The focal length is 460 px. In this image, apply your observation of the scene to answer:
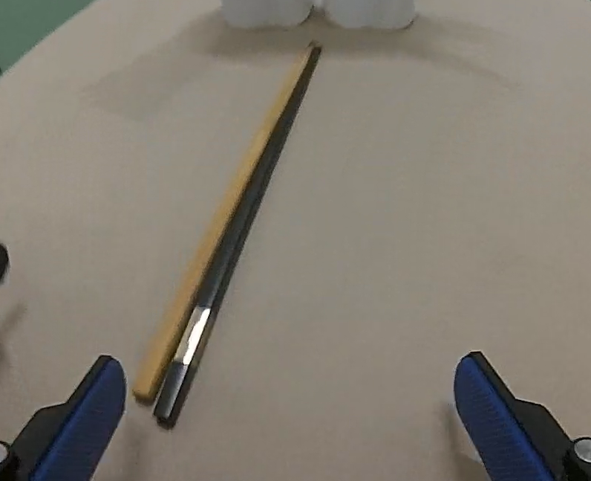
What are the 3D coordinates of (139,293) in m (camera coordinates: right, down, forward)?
(-0.058, 0.020, 0.163)

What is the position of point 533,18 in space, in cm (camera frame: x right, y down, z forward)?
(18.6, -17.0, 29.0)

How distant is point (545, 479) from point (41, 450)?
9.4 centimetres

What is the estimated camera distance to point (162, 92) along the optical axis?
0.262m

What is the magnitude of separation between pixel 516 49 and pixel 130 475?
1.016ft

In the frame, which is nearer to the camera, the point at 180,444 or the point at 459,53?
the point at 180,444

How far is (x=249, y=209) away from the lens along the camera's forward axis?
18.0 centimetres

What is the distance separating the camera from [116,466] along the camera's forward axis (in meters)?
0.120

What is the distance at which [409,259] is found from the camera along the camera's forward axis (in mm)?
160

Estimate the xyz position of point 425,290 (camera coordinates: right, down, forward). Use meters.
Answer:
(0.044, 0.017, 0.151)

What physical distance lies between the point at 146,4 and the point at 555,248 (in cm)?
41.0

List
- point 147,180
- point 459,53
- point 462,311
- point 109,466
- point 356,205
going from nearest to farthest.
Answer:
point 109,466 → point 462,311 → point 356,205 → point 147,180 → point 459,53

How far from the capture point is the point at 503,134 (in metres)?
0.201

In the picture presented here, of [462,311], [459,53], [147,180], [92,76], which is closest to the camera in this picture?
[462,311]

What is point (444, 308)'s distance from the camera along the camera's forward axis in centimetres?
14.5

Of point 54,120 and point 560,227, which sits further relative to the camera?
point 54,120

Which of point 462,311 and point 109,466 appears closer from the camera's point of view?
point 109,466

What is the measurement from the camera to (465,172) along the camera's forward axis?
0.186 metres

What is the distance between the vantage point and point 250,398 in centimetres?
13.2

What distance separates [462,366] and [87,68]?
12.95 inches

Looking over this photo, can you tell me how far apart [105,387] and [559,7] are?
0.412 m

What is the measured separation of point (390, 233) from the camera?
169 mm

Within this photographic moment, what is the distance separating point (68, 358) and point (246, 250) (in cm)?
7.8
